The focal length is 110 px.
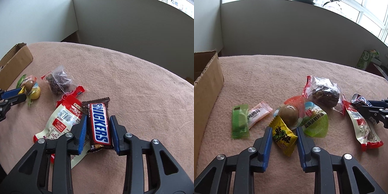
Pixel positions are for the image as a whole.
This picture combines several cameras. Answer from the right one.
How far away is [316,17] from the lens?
483 millimetres

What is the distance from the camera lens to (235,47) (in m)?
0.540

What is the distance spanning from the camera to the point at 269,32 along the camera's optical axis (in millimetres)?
522

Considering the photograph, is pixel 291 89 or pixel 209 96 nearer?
pixel 209 96

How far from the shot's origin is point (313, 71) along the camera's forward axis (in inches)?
8.77

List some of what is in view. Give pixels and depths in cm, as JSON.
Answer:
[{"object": "green-and-red egg packet", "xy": [315, 124], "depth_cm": 12.0}, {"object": "brown egg snack", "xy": [288, 115], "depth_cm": 11.8}, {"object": "pink candy", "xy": [258, 115], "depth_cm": 12.9}, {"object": "green wafer packet", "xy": [239, 121], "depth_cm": 11.3}, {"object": "yellow candy packet", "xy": [283, 138], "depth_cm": 10.2}, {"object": "green carton", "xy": [366, 58], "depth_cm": 67.0}]

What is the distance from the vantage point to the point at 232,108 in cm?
12.7

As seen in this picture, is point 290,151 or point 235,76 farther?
point 235,76

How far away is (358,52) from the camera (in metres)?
0.692

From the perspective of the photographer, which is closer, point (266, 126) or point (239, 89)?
point (266, 126)

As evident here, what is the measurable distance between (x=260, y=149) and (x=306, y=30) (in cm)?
66.2

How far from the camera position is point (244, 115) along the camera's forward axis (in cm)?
12.1

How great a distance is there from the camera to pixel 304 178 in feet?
0.287

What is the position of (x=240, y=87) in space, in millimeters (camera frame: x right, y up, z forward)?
(-80, 15, 154)

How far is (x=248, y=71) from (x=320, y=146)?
0.571ft

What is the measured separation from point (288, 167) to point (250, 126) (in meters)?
0.067

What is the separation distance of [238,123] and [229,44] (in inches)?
24.85

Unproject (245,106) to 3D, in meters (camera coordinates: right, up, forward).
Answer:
(-0.062, -0.012, 0.132)
